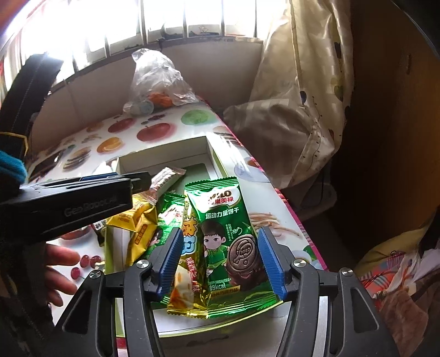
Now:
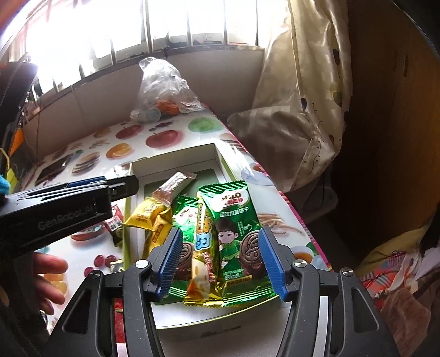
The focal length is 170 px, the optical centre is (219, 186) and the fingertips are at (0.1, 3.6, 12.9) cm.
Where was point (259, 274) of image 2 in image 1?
[248, 284]
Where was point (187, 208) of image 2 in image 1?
[174, 206]
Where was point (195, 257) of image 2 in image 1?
[179, 262]
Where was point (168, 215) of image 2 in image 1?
[152, 215]
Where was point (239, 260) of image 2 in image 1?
[226, 269]
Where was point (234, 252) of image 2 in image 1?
[221, 259]
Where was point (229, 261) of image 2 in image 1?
[214, 269]
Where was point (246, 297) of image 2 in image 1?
[234, 309]
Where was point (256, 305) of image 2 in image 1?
[244, 319]
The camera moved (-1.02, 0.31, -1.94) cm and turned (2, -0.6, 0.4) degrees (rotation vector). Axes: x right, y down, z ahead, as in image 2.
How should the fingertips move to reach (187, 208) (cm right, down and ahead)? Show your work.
In image 1: (174, 206)
Lens distortion: too large to triangulate
Depth ≈ 21.3 cm
Right of the camera = (x − centre x) × depth / focal length = (187 − 219) × 21.3 / 170 = -4.0 cm
Down from the camera = (y − centre y) × depth / focal length = (208 − 186) × 21.3 / 170 = 2.8 cm
From the fingertips = (right, down, depth) − fingertips = (-4.0, 2.8, 21.3) − (0.1, 3.6, 12.9) = (-4.1, -0.8, 8.4) cm
Is that point where the fingertips would close? no
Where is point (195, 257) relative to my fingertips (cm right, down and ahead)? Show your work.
In image 1: (179, 262)
Lens distortion: too large to triangulate
Depth ≈ 14.7 cm
Right of the camera ≈ -2.2 cm
Down from the camera ≈ 6.5 cm
From the fingertips = (right, down, depth) − fingertips = (-2.2, 6.5, 14.7) − (0.1, 3.6, 12.9) = (-2.3, 2.9, 1.8) cm
Is that point where the fingertips would close? no
